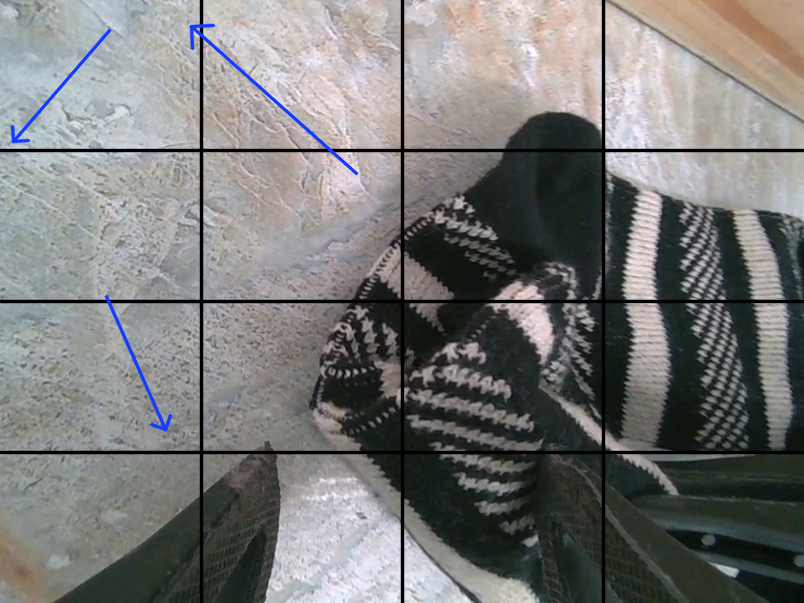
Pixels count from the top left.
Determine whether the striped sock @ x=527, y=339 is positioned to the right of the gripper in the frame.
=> yes
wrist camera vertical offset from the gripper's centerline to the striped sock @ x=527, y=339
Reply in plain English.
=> 0.026m up relative to the gripper axis.
